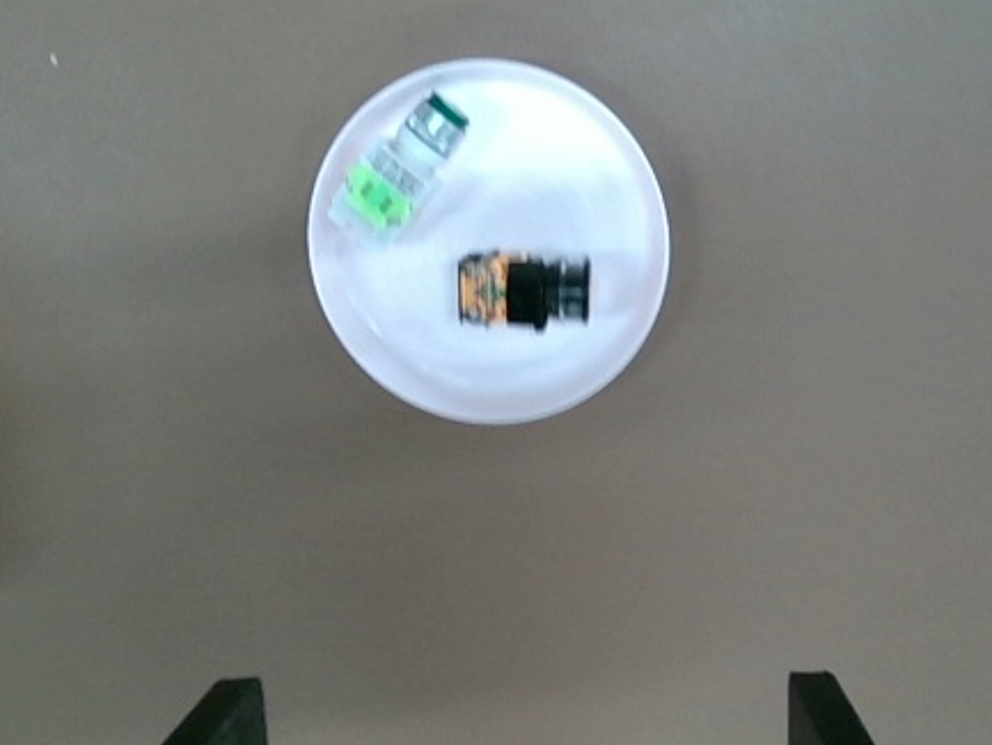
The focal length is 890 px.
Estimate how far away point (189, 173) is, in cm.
46.2
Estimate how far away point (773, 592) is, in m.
0.524
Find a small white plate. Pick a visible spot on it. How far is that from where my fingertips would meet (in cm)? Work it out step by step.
Where the fingertips would meet: at (526, 690), depth ≈ 16.4 cm
Small white plate: at (546, 179), depth ≈ 45.8 cm
Forward = object depth − fingertip depth = 45.8 − 16.4 = 29.4 cm
Right of the fingertips ≈ -0.9 cm
Down from the fingertips ≈ -15.7 cm
Total distance = √(forward² + right² + down²) = √(29.4² + (-0.9)² + (-15.7)²) = 33.3 cm
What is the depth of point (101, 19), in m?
0.441
